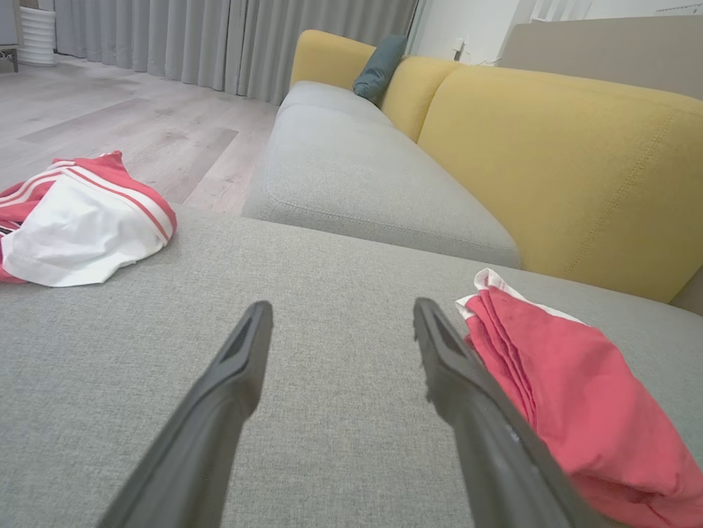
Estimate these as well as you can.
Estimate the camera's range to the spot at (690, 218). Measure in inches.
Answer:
Roughly 25 inches from the viewpoint.
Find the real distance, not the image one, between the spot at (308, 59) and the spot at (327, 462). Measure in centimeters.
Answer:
About 293 centimeters.
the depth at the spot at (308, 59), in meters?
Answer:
Depth: 2.63 meters.
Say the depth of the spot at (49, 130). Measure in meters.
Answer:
It's about 1.51 meters away.
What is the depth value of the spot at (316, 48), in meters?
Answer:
I'd estimate 2.59 meters.
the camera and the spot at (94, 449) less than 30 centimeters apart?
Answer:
yes
